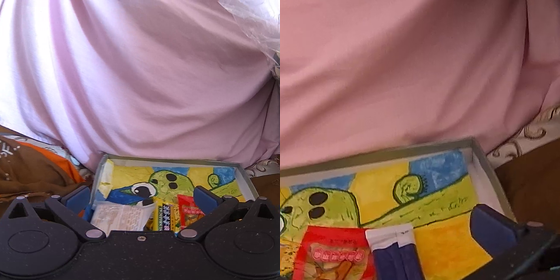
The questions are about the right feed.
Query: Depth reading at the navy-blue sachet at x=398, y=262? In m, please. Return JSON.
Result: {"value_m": 0.224}
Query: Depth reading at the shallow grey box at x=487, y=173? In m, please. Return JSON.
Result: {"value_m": 0.300}
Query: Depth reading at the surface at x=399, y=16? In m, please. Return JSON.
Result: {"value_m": 0.319}
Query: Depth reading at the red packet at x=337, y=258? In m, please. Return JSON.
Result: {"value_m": 0.250}
